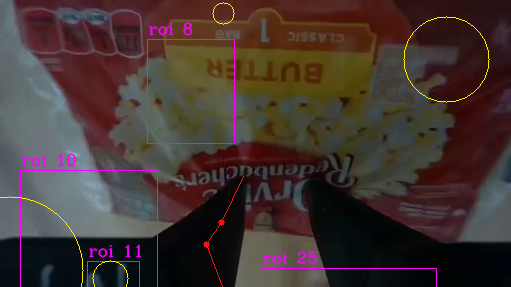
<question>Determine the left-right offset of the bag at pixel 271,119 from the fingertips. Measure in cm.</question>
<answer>Left 0.5 centimeters</answer>
